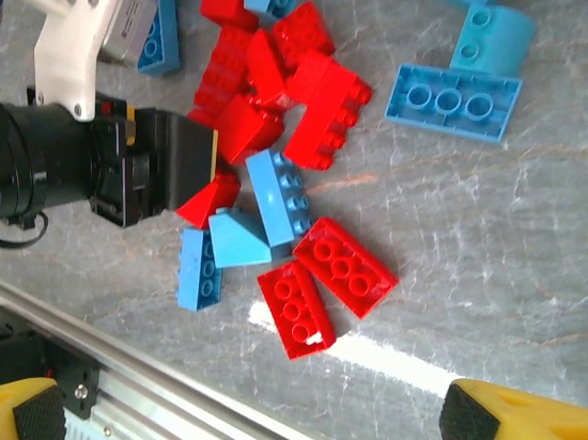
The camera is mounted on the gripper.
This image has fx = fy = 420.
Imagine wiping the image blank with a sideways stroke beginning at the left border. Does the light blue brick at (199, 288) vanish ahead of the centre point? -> yes
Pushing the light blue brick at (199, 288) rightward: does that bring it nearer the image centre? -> yes
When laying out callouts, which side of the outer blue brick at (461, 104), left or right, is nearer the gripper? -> left
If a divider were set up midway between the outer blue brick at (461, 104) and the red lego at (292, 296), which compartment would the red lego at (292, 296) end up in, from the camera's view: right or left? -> left
